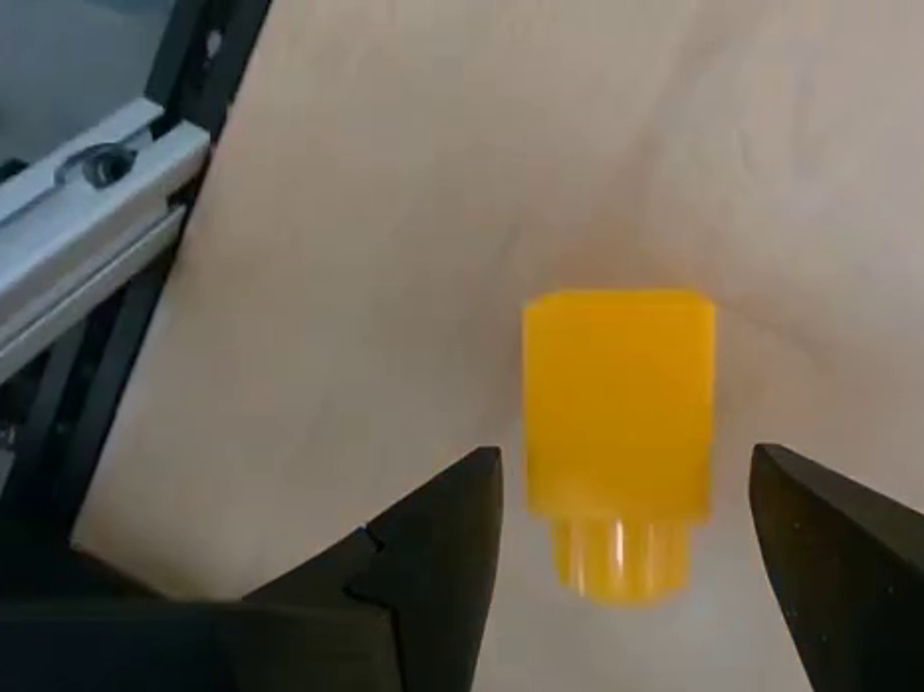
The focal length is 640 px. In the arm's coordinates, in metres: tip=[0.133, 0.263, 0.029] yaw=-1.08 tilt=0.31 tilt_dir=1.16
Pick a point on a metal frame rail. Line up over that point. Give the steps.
Metal frame rail: at (44, 238)
Where the gripper would land: (623, 470)
Gap right in the picture ~ -0.110 m
Gap up in the picture ~ 0.040 m
Picture right, in the arm's axes = (cos(yaw), sin(yaw)) = (cos(-1.08), sin(-1.08)) = (0.471, -0.882)
Picture up, in the arm's axes = (-sin(yaw), cos(yaw)) = (0.882, 0.471)
Move = gap right * picture right + gap up * picture up = -0.110 * (0.471, -0.882) + 0.040 * (0.882, 0.471) = (-0.017, 0.116) m
Target = tip + move = (0.133, 0.263) + (-0.017, 0.116) = (0.116, 0.379) m
Distance to move = sqrt((-0.017)**2 + 0.116**2) = 0.117 m
Lined up to begin with (within 0.02 m)? 0.117 >= 0.02, so no
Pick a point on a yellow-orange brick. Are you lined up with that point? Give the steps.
Yellow-orange brick: at (619, 461)
Where the gripper would land: (623, 470)
Gap right in the picture ~ -0.001 m
Gap up in the picture ~ 0.003 m
Picture right, in the arm's axes = (cos(yaw), sin(yaw)) = (cos(-1.08), sin(-1.08)) = (0.471, -0.882)
Picture up, in the arm's axes = (-sin(yaw), cos(yaw)) = (0.882, 0.471)
Move = gap right * picture right + gap up * picture up = -0.001 * (0.471, -0.882) + 0.003 * (0.882, 0.471) = (0.002, 0.002) m
Target = tip + move = (0.133, 0.263) + (0.002, 0.002) = (0.135, 0.265) m
Distance to move = sqrt(0.002**2 + 0.002**2) = 0.003 m
Lined up (within 0.02 m)? 0.003 < 0.02, so yes
